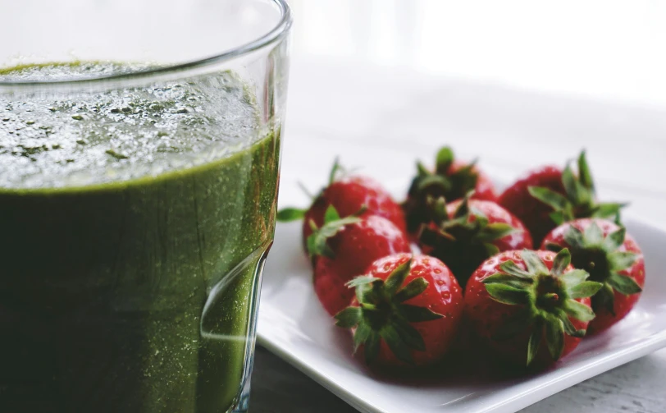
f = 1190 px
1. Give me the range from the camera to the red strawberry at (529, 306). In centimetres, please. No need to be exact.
31cm
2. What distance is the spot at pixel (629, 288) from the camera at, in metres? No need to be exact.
0.33m
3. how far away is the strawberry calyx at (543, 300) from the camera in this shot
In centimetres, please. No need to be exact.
31cm
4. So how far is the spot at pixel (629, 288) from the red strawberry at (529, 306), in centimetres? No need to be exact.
4cm
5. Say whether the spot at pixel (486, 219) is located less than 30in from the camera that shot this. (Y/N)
Y
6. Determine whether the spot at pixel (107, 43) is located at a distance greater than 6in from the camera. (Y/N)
Y
